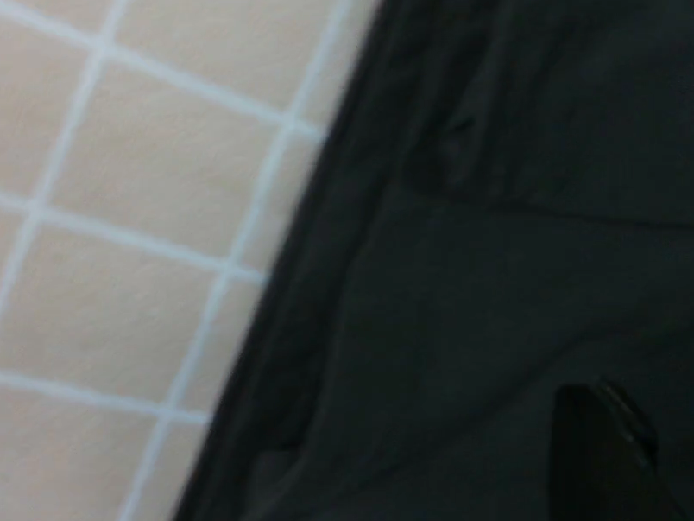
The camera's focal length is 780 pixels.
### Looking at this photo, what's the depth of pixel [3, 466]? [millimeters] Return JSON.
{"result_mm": 196}

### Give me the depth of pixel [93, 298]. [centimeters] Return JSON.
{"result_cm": 19.3}

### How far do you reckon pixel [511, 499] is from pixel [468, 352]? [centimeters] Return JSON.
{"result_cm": 5.2}

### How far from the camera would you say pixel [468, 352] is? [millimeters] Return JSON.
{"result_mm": 219}

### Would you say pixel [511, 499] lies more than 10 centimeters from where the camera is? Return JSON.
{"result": true}

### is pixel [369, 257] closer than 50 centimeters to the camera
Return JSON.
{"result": true}

